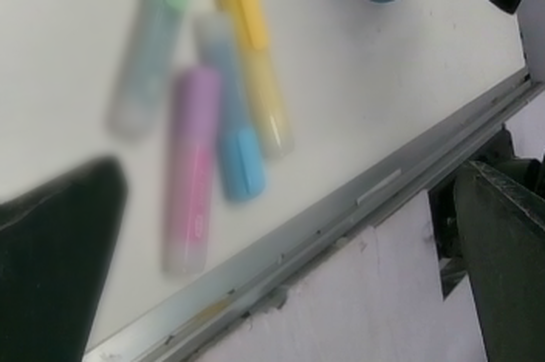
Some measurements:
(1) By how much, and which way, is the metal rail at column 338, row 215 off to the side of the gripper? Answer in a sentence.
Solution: To be in line with the metal rail at column 338, row 215, the fingertips should slide 2.7 cm to the right.
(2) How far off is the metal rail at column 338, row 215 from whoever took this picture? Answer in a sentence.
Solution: The metal rail at column 338, row 215 has a depth from the camera of 47.8 cm.
